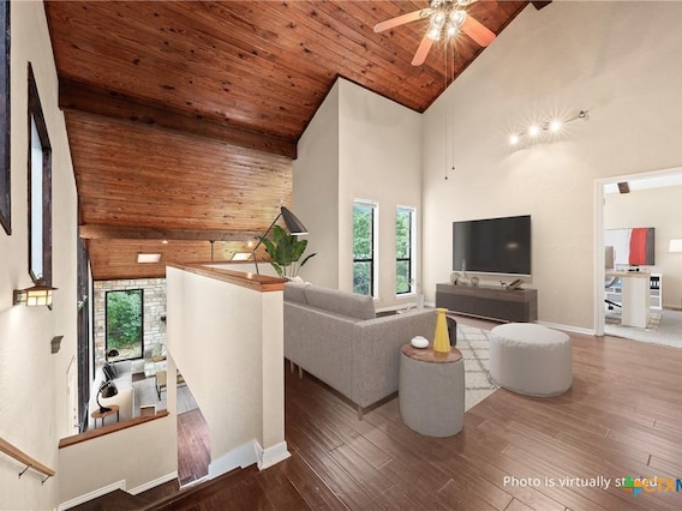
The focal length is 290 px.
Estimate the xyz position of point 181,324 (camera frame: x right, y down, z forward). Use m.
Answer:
(-2.19, 0.95, 4.04)

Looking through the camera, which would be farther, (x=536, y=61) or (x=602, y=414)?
(x=536, y=61)

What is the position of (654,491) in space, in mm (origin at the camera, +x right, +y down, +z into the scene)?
(1671, 1256, 1574)

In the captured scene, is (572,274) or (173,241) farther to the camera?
(173,241)

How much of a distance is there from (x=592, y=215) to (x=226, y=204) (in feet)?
20.5

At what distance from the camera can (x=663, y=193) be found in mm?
6428

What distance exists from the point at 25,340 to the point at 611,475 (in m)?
3.56

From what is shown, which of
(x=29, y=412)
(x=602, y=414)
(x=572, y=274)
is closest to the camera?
(x=29, y=412)

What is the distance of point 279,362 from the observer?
193 centimetres

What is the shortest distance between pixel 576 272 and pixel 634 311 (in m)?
1.32

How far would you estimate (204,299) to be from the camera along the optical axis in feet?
9.67

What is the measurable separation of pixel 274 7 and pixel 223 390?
441cm

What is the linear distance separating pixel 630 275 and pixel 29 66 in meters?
7.66

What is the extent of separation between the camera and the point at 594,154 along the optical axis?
14.2 ft

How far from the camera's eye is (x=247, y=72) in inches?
169

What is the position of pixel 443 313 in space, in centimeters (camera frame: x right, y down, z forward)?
(77, 44, 220)

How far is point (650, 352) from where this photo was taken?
11.9 ft

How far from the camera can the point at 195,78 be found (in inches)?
161

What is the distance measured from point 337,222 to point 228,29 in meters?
3.02

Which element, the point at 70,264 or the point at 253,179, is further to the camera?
the point at 253,179

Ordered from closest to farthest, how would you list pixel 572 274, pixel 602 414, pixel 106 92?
pixel 602 414 → pixel 106 92 → pixel 572 274

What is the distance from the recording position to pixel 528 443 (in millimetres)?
1958

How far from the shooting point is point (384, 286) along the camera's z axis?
591cm
